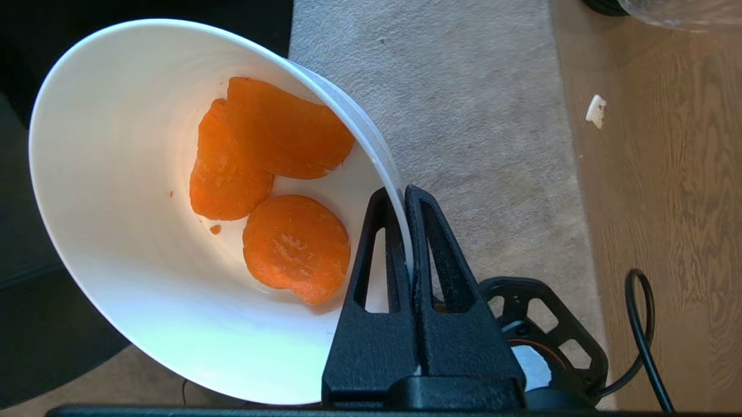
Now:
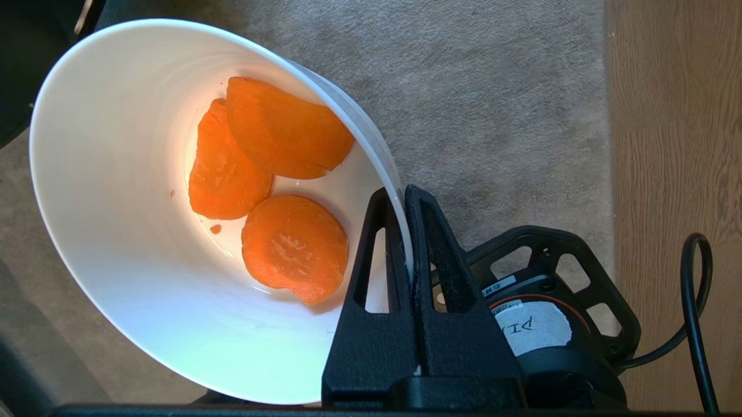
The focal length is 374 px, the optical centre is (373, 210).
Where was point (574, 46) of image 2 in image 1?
[552, 166]
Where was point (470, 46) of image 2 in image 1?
[468, 172]
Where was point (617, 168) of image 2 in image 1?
[597, 258]
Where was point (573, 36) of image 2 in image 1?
[551, 159]
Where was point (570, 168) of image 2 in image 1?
[559, 262]
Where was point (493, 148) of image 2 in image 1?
[494, 252]
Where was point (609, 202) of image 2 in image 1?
[594, 287]
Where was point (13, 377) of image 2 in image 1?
out of view
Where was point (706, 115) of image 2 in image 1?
[659, 211]
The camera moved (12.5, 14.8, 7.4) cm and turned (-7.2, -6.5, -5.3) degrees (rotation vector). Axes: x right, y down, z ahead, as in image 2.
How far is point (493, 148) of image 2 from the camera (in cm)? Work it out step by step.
In image 1: (494, 252)
Lens distortion: small
Without the rotation = (494, 252) rotated by (7.2, 6.5, 5.3) degrees = (539, 219)
Disparity in y = 219 − 148 = 71 px
Pixels from centre = 219 − 210 = 9 px
Depth = (focal length × move down − pixels from centre × move ahead) / disparity = (374 × 14.8 − 9 × 7.4) / 71 = (5535.2 − 66.6) / 71 = 5468.6 / 71 = 77.0 cm
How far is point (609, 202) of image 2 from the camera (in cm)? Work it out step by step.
In image 1: (594, 287)
Lens distortion: small
Without the rotation = (594, 287) rotated by (7.2, 6.5, 5.3) degrees = (643, 266)
Disparity in y = 266 − 202 = 64 px
Pixels from centre = 266 − 210 = 56 px
Depth = (focal length × move down − pixels from centre × move ahead) / disparity = (374 × 14.8 − 56 × 7.4) / 64 = (5535.2 − 414.4) / 64 = 5120.8 / 64 = 80.0 cm
